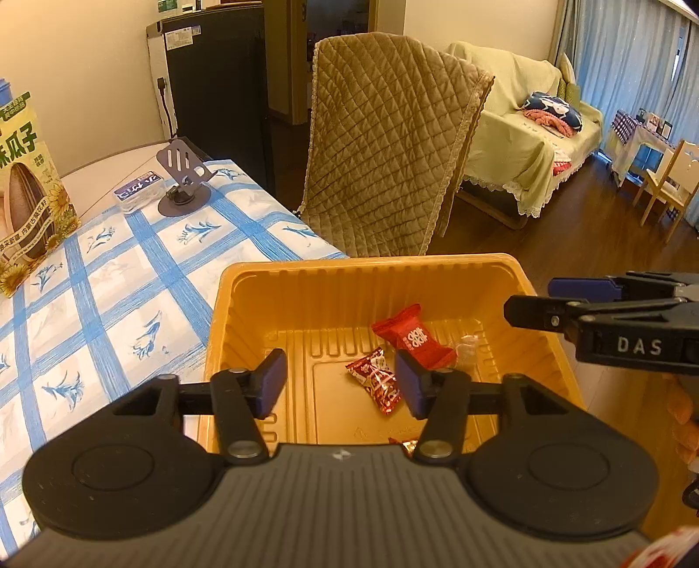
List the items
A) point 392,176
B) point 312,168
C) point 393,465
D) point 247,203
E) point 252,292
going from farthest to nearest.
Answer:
1. point 312,168
2. point 392,176
3. point 247,203
4. point 252,292
5. point 393,465

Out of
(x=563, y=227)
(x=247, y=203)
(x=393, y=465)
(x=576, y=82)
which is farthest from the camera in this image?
(x=576, y=82)

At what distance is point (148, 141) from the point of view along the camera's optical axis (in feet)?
3.068

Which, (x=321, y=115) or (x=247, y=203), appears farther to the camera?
(x=321, y=115)

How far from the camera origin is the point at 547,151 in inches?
49.08

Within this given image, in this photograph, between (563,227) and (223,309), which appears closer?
(223,309)

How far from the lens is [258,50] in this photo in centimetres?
74.1

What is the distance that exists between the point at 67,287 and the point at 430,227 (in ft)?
2.322

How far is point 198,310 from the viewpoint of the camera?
311 millimetres

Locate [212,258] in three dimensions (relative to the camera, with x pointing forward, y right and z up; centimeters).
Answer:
(36.2, -15.0, 2.1)

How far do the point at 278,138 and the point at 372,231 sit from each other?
1.868 meters

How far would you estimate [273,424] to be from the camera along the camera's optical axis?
0.237 meters

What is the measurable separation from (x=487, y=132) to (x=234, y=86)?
1271 millimetres

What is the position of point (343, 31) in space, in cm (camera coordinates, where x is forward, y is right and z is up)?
(326.6, 3.4, 308.8)

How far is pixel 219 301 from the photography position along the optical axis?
0.241 metres

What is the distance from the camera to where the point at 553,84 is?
7.667 ft

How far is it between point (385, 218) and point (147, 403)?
761 mm

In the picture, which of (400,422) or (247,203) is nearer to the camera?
(400,422)

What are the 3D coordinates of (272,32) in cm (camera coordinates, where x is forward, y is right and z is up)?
(203.6, -54.4, 194.6)

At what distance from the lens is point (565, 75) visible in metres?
2.524

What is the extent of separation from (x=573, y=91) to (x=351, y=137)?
3.610m

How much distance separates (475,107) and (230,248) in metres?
0.508

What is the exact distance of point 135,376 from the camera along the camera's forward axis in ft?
0.830
